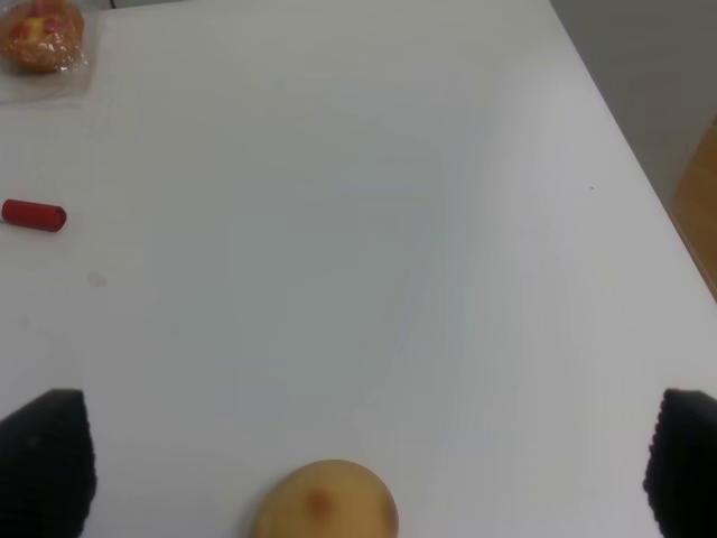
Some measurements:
Give the range difference of the round tan fruit at pixel 325,507 relative to the spot at 36,510. I need it in millimetres. Answer: 212 mm
Could you estimate how far the spot at 350,323 is from the camera (millimetres)? Answer: 427 mm
Estimate how far the round tan fruit at pixel 325,507 lies from the spot at 438,172 in the physical scene. I need it in millimetres. Answer: 275 mm
